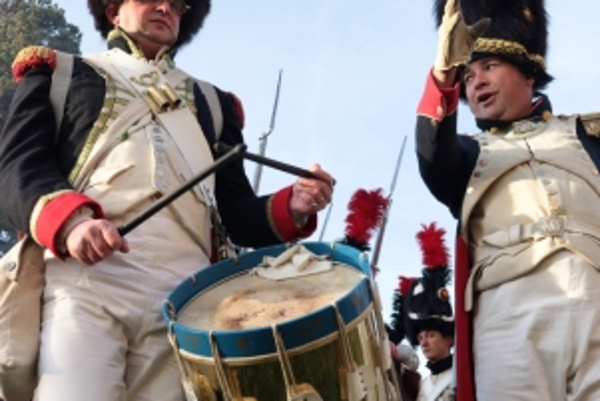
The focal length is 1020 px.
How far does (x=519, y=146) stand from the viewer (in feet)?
11.9

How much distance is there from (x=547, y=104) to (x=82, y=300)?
6.87 feet

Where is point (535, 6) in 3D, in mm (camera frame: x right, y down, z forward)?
(952, -781, 4114)

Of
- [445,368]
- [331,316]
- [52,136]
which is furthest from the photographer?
[445,368]

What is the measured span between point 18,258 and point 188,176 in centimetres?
53

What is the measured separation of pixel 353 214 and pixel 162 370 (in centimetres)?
358

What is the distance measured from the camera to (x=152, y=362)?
2.68 m

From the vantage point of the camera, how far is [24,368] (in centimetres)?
260

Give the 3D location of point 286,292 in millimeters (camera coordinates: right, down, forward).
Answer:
(-37, 249, 2756)

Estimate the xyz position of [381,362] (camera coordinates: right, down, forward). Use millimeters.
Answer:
(223, 441, 2757)

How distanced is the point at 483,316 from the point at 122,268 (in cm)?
132

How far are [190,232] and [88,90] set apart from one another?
501mm

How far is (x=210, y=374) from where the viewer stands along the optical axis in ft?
8.24

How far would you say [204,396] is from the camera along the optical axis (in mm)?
2577

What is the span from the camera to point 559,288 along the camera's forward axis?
322 centimetres

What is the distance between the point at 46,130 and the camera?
115 inches

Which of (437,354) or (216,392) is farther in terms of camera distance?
(437,354)

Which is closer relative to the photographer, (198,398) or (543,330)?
(198,398)

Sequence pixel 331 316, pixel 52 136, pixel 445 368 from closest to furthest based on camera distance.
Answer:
pixel 331 316
pixel 52 136
pixel 445 368

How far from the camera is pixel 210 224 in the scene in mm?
3063

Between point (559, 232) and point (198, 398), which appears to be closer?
point (198, 398)

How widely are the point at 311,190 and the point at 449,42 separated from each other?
635 mm

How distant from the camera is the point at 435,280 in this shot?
6865mm
